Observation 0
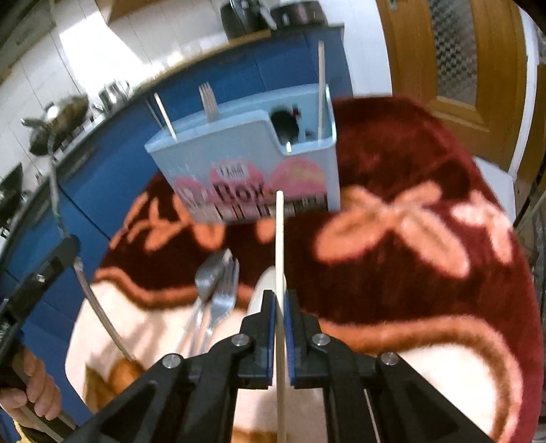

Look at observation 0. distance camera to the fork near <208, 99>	197 millimeters
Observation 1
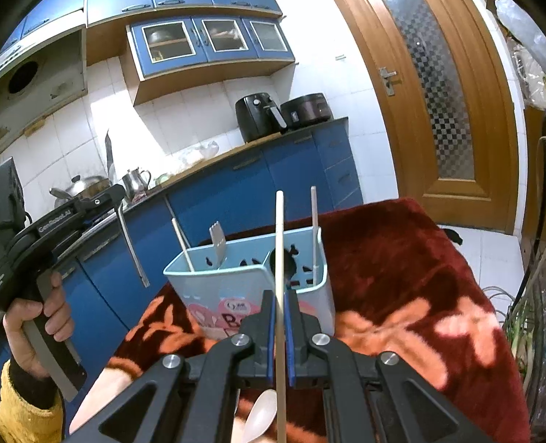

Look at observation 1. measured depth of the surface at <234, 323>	241 millimeters
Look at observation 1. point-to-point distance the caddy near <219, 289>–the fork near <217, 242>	58 millimeters
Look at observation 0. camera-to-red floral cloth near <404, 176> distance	226 millimeters
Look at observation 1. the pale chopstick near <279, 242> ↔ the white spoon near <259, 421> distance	167 millimeters
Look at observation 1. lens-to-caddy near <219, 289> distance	222 millimeters
